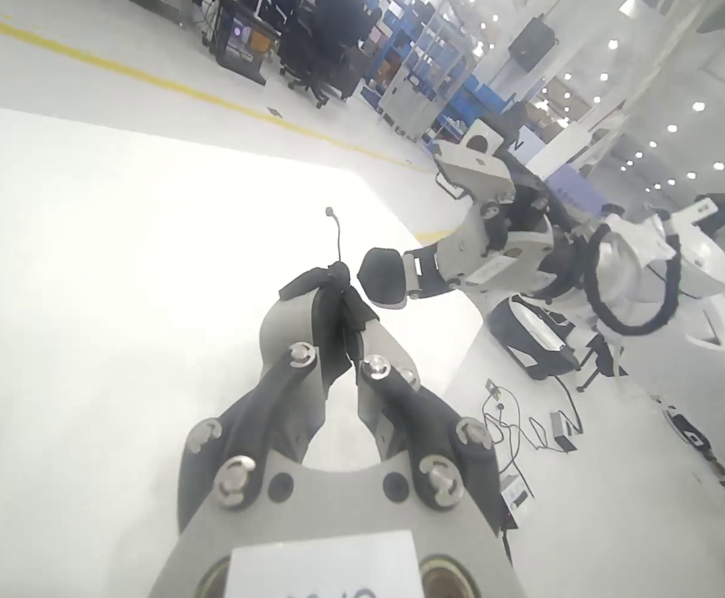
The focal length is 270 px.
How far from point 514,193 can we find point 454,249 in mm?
62

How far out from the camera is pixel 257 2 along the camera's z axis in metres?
2.390

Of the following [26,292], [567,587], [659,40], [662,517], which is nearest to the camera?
[26,292]

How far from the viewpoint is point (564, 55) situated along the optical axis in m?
4.937

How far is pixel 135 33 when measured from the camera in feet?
5.834

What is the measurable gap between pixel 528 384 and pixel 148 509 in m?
2.679

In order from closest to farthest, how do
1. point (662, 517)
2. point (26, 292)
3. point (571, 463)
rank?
1. point (26, 292)
2. point (571, 463)
3. point (662, 517)

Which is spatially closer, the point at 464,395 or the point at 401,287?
the point at 401,287

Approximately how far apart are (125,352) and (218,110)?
2329 mm

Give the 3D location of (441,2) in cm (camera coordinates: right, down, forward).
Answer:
(130.4, -496.9, 455.0)

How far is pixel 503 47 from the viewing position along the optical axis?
5055 mm

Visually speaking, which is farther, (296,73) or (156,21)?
(296,73)

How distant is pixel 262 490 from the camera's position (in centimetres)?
5.8

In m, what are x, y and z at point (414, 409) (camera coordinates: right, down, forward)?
(0.014, 0.031, 0.077)

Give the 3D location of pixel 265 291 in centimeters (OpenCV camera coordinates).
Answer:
(-13.4, -1.1, 35.6)

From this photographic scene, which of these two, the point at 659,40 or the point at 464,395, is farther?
the point at 659,40

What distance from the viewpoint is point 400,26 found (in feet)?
14.777

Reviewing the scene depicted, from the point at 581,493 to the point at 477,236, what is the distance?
7.889 ft

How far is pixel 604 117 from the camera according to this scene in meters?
5.397

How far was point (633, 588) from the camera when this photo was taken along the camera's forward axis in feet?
5.035

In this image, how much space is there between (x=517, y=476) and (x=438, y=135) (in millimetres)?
5693

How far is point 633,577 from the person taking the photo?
1.596 meters

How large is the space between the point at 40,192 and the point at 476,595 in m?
0.435
